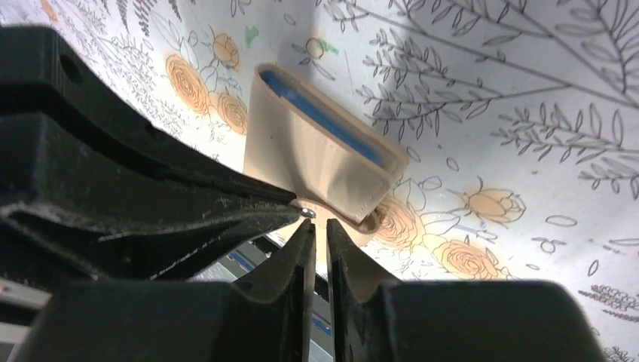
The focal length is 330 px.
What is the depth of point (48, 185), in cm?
6.4
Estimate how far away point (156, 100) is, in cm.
24.6
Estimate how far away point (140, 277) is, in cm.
12.4
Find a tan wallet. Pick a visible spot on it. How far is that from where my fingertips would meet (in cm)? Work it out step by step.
Where the fingertips would meet: at (320, 225), depth ≈ 14.9 cm
Tan wallet: at (298, 157), depth ≈ 15.1 cm
Forward = object depth − fingertip depth = 15.1 − 14.9 = 0.2 cm
Right of the fingertips ≈ -1.0 cm
Down from the fingertips ≈ -3.1 cm
Distance = √(forward² + right² + down²) = √(0.2² + (-1.0)² + (-3.1)²) = 3.3 cm
